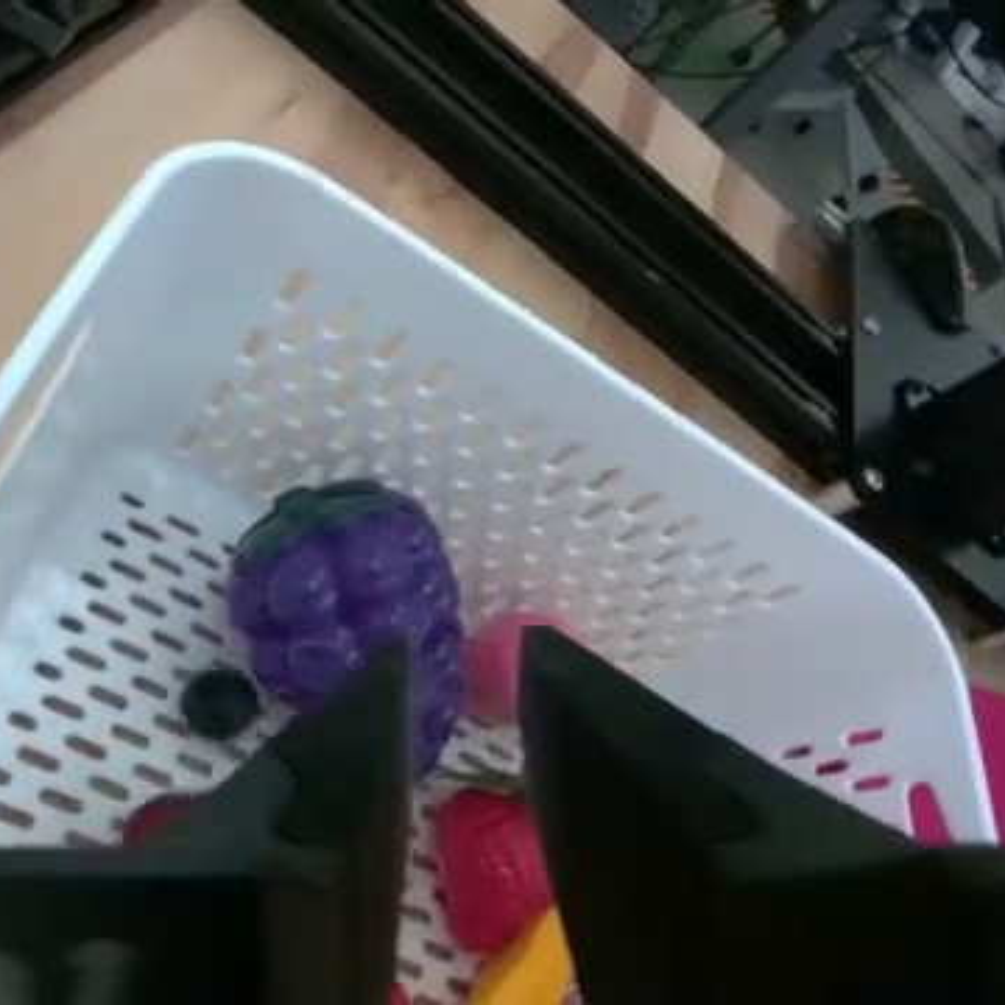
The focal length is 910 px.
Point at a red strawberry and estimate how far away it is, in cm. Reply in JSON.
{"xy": [495, 894], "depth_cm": 18.4}
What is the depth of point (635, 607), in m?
0.220
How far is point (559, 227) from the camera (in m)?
0.340
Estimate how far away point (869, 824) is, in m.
0.061
